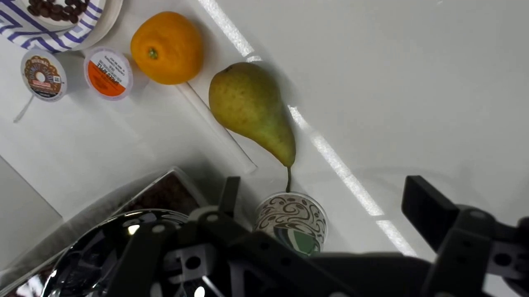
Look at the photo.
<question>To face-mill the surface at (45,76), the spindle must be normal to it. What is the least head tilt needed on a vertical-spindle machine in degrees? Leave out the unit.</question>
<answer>2</answer>
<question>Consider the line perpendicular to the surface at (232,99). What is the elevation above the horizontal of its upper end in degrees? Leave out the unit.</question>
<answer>86</answer>
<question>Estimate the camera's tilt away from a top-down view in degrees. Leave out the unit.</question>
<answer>20</answer>
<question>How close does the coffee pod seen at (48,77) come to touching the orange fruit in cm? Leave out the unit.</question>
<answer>8</answer>
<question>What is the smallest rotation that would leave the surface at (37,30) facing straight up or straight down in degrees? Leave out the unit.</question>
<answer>67</answer>
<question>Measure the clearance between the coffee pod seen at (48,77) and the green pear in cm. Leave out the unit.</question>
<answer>14</answer>
